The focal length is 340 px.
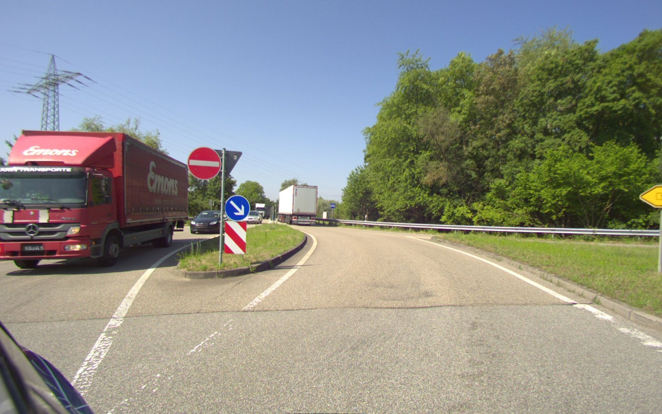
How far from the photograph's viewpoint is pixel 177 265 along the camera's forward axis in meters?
9.69

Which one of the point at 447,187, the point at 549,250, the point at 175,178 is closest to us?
the point at 549,250

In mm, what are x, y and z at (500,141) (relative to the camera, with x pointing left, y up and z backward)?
(-18006, 6453, -35571)

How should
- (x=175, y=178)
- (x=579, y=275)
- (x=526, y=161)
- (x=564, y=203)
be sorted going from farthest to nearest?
(x=526, y=161), (x=564, y=203), (x=175, y=178), (x=579, y=275)

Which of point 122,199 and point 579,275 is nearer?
point 579,275

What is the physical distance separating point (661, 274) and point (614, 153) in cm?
1990

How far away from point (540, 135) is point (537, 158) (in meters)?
6.64

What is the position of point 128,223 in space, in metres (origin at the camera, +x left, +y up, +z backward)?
(5.79, -0.50, -10.11)

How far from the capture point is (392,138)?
3361 centimetres

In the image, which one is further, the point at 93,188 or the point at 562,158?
the point at 562,158

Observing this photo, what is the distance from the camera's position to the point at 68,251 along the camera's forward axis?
811cm

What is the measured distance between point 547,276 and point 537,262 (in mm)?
1172

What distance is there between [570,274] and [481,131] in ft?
103

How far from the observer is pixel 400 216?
38.3 m

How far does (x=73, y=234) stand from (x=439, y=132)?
31.7 metres

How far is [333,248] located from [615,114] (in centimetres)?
3048

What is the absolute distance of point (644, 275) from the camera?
767 centimetres

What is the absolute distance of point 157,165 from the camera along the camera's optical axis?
41.5ft

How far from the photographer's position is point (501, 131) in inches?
1269

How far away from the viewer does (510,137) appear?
3442 centimetres

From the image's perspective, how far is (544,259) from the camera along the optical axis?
31.1ft

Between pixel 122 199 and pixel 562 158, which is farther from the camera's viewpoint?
pixel 562 158

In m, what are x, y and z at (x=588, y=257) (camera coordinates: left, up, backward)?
(-7.28, -1.39, -9.53)
